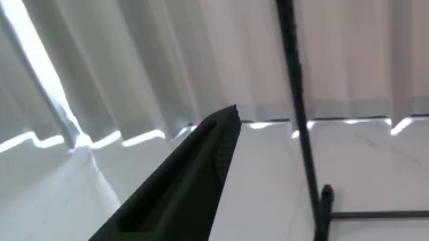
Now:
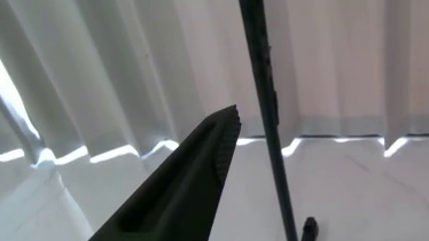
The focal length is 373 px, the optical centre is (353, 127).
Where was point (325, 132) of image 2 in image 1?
[336, 115]
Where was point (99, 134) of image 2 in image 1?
[131, 120]
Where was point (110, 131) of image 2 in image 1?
[141, 117]
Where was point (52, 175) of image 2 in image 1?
[88, 158]
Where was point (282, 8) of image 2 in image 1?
[297, 1]
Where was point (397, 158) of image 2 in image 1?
[403, 136]
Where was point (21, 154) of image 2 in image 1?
[60, 140]
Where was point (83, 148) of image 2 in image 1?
[116, 133]
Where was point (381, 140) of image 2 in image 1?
[388, 121]
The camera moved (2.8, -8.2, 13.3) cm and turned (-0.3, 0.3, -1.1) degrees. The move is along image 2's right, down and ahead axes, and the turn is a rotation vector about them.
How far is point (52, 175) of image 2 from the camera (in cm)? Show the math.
Match in image 1: (88, 158)
Lens distortion: too large to triangulate
Depth by eye ≈ 130.8 cm
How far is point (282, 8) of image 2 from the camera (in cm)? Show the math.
Match in image 1: (297, 1)
Lens distortion: small
Without the rotation = (297, 1) rotated by (0.3, -0.3, 1.1) degrees = (297, -2)
Shift in x = 297 - 282 = 15 px
Pixels from centre = 297 - 353 = -56 px
Depth = (focal length * move right - pixels from centre * move ahead) / shift = (373 * 2.8 - (-56) * 13.3) / 15 = (1044.4 - (-744.8)) / 15 = 1789.2 / 15 = 119.3 cm
